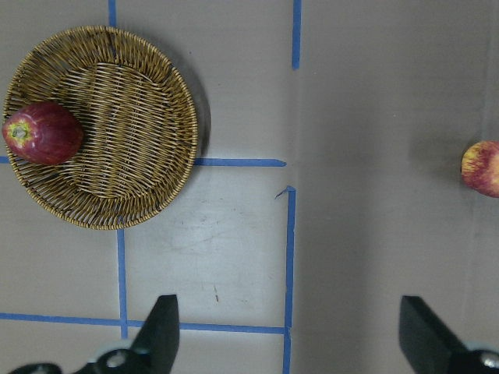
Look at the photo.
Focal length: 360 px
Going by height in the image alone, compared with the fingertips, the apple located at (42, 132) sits higher.
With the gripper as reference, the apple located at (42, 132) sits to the left.
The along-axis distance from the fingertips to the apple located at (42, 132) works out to 0.266 meters.
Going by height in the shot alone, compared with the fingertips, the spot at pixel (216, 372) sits lower.
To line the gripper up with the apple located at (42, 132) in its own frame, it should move 0.262 meters left and 0.045 meters up.
